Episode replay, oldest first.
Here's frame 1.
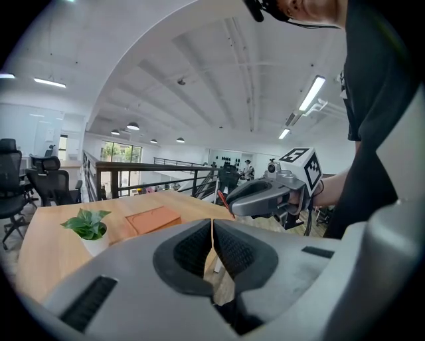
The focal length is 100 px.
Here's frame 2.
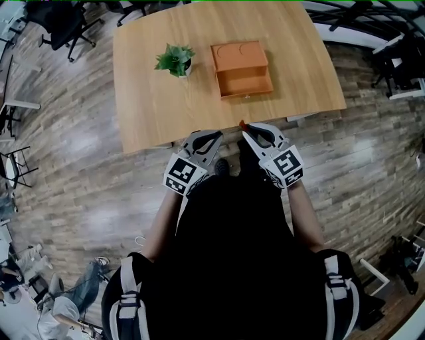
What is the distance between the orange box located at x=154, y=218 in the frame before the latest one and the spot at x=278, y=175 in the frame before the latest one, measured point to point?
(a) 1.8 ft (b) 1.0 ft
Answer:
a
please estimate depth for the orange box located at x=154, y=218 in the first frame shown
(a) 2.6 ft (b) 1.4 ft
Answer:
b
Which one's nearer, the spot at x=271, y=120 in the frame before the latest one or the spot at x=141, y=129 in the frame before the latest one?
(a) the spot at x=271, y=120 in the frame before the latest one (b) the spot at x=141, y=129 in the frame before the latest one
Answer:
a
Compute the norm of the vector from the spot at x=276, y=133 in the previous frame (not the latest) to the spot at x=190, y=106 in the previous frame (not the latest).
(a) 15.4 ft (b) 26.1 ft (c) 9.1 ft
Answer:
a
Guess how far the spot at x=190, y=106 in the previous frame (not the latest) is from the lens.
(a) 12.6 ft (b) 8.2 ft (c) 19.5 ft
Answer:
a
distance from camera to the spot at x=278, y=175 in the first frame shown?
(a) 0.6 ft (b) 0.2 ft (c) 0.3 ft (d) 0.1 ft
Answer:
a
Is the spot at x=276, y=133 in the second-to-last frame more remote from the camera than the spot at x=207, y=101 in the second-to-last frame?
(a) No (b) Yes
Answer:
b
